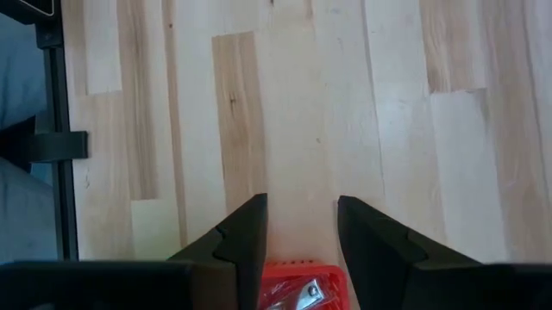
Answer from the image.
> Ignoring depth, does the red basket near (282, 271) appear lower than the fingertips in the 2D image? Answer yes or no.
Yes.
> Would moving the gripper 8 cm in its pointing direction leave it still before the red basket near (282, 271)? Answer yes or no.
No.
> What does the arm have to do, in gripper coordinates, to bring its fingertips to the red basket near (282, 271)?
Left 0.7 cm; down 7.8 cm; forward 4.7 cm.
